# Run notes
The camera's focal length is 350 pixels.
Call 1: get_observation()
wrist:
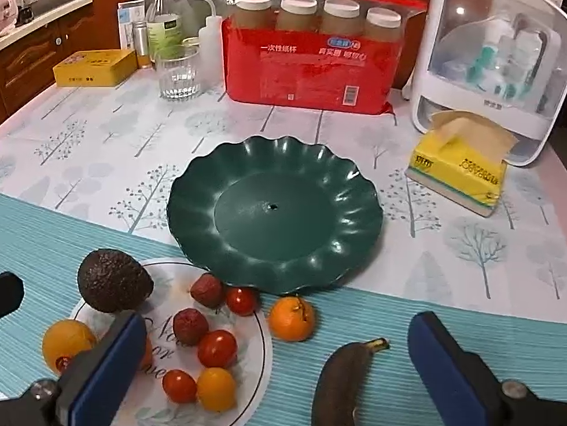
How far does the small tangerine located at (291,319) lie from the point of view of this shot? It's about 291 mm away.
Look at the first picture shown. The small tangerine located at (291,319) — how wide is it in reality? I'd put it at 43 mm.
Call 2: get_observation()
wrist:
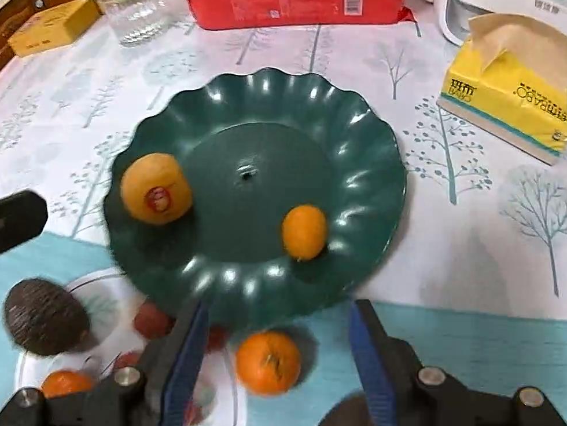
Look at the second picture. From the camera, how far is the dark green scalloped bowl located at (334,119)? 302 mm or so.
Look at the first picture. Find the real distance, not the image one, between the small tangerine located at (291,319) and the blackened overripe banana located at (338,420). Straight line: 96 mm.
